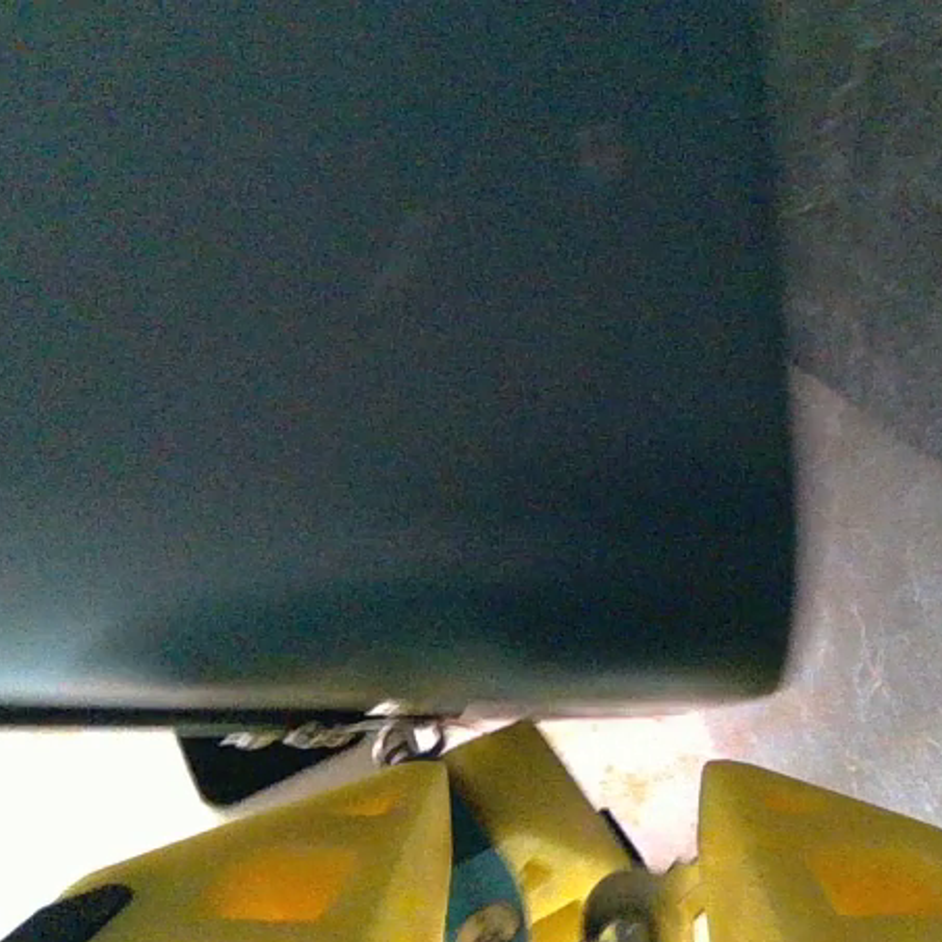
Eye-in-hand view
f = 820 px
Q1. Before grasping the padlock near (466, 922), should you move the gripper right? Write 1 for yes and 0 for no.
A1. 0

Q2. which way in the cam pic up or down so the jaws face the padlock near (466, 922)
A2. down

